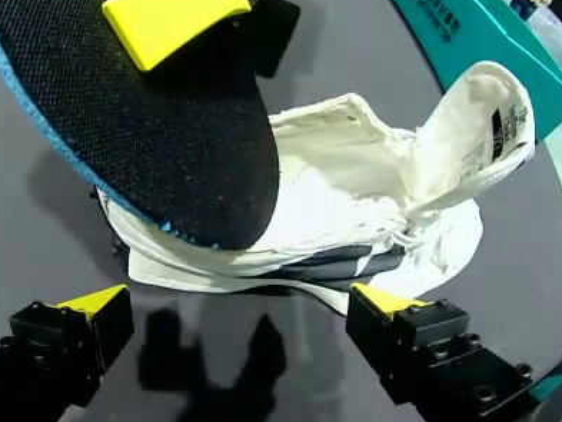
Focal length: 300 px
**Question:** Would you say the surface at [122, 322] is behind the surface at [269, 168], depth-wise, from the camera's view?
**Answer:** no

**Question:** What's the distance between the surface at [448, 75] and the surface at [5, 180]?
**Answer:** 54.7 cm

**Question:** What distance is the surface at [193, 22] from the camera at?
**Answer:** 6.5 cm

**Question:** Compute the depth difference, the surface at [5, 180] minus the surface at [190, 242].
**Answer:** 9.0 cm

